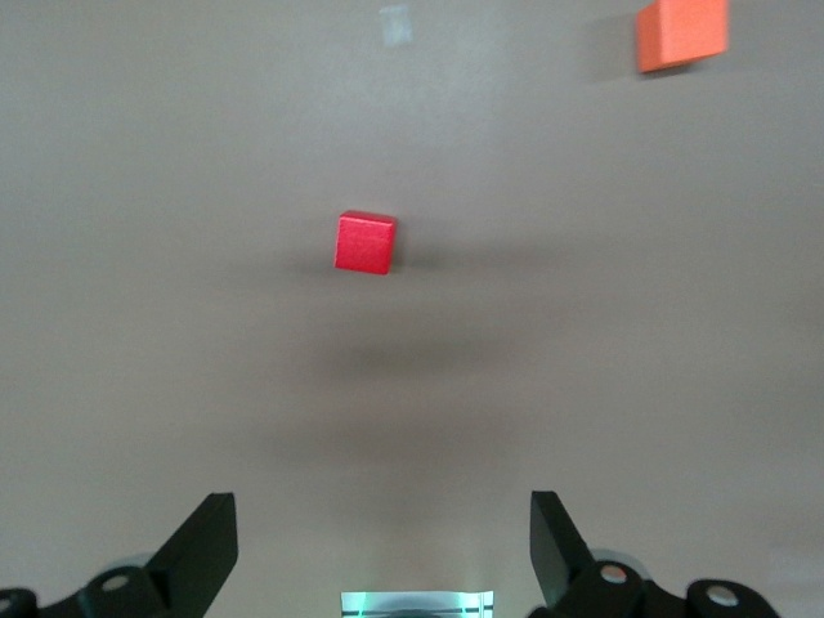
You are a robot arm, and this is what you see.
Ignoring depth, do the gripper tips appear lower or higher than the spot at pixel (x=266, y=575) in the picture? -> higher
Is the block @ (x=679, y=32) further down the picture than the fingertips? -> no
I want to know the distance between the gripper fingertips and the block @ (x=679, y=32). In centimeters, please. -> 42.6 centimeters
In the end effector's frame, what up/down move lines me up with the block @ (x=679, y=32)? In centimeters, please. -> up 26.5 centimeters
